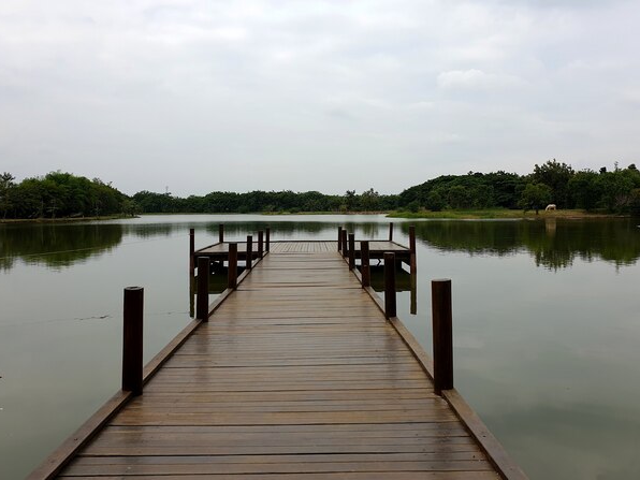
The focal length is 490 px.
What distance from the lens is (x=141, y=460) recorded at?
8.78ft

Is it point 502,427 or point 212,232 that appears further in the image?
point 212,232

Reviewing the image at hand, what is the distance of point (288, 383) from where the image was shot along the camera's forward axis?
155 inches

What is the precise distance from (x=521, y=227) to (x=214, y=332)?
1452 inches

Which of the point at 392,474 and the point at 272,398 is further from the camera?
the point at 272,398

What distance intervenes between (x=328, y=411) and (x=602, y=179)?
6617 cm

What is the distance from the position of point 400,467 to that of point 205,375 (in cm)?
209

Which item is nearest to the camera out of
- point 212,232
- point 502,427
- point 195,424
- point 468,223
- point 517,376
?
point 195,424

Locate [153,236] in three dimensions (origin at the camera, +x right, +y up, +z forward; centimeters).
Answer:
(-1090, 20, 3213)

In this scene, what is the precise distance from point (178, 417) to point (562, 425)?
346cm

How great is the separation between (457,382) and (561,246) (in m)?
18.4

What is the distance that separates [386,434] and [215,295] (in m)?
9.50

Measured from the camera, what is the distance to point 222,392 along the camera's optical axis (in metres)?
3.75

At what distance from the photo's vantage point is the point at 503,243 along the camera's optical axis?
23.7 metres

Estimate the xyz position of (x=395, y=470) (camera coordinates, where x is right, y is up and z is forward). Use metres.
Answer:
(0.39, -1.20, 2.55)

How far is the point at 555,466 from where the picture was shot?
3.84 m

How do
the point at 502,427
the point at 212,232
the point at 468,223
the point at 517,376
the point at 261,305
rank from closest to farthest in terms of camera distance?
1. the point at 502,427
2. the point at 517,376
3. the point at 261,305
4. the point at 212,232
5. the point at 468,223

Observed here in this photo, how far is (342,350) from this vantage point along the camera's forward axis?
16.1 feet

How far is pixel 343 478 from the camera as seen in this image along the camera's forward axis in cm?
249

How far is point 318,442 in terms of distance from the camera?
288 cm

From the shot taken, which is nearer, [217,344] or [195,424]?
[195,424]

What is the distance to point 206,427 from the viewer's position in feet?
10.1

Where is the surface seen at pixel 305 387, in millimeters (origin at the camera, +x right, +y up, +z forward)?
(-114, -1156, 3854)
